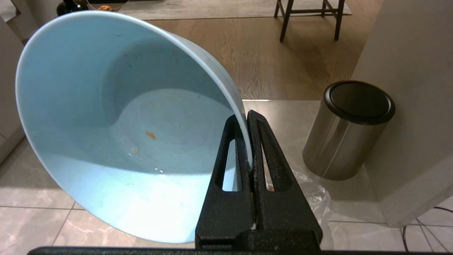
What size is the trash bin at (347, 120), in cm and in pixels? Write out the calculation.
Physical size ≈ 36.6 cm
Edge pixels: (314, 173), (370, 85)
Apparent size = sqrt((370 - 314)^2 + (173 - 85)^2) = 104 px
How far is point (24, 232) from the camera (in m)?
0.79
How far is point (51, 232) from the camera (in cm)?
78.2
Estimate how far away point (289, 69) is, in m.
1.40
